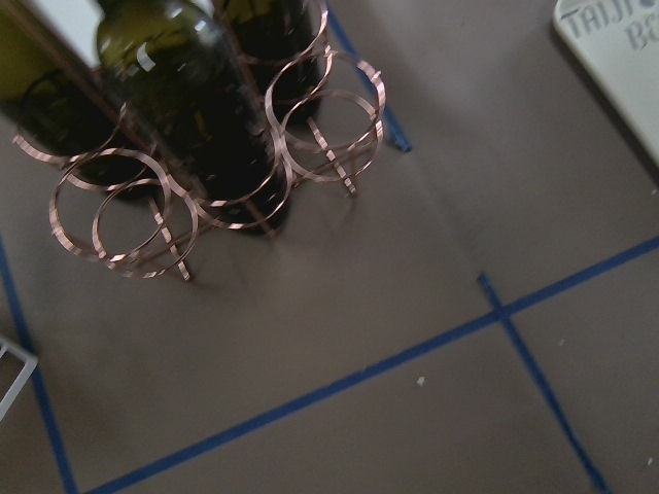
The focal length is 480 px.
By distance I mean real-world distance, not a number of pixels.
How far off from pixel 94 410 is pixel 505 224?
1.275ft

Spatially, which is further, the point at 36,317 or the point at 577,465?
the point at 36,317

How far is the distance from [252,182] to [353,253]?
0.370 ft

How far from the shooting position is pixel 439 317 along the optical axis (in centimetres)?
40.9

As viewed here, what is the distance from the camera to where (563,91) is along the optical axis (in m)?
0.446

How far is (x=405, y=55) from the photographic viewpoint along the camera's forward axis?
45.7 centimetres

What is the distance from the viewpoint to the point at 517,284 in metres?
0.413

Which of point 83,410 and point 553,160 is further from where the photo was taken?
point 553,160

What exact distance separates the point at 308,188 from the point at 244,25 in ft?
0.470

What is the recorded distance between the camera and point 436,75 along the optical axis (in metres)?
0.454

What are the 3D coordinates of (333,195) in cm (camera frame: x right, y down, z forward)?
(0.3, -4.9, 43.4)

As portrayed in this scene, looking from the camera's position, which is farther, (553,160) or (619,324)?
(553,160)

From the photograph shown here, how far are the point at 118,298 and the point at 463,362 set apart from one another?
303 millimetres

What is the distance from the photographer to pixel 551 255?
418 millimetres

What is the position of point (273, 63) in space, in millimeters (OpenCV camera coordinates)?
(-47, -154, 397)

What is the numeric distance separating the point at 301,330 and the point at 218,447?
11.6cm

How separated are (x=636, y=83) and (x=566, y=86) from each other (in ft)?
0.213

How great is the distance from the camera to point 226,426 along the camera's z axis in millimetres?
398

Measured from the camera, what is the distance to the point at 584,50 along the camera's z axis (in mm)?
453

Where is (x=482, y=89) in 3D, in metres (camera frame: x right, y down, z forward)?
(0.144, -0.151, 0.449)

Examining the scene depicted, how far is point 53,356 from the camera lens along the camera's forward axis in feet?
1.354
